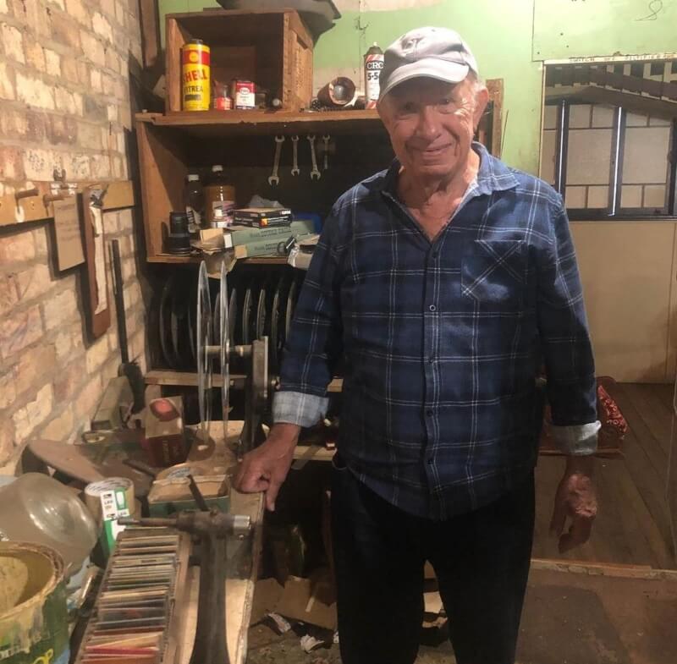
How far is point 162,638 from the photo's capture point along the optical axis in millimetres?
905

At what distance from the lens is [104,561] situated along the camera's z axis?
1.22 metres

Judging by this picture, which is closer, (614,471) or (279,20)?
(279,20)

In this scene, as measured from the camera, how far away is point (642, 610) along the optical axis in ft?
7.05

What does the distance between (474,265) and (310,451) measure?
46.7 inches

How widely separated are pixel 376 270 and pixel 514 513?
541 mm

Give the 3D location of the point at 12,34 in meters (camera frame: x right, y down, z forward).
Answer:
(-0.69, -0.63, 1.35)

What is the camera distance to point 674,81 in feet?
14.5

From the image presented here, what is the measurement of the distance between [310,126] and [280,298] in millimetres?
569

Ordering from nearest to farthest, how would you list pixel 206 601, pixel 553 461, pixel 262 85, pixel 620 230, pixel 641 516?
pixel 206 601 < pixel 262 85 < pixel 641 516 < pixel 553 461 < pixel 620 230

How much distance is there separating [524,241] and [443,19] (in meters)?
1.40

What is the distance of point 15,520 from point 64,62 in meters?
1.13

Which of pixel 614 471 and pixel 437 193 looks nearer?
pixel 437 193

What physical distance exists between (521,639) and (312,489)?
0.94 m

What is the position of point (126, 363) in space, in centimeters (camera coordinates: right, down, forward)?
(-67, 10, 200)

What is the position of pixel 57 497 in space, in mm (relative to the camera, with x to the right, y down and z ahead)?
(-518, 306, 1174)

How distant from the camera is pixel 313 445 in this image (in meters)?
2.19

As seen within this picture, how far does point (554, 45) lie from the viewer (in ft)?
7.13

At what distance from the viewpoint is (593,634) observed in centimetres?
205

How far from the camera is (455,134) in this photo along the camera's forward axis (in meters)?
1.14

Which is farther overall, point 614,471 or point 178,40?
point 614,471

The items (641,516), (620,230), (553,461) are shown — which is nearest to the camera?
(641,516)

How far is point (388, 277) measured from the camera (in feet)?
3.89
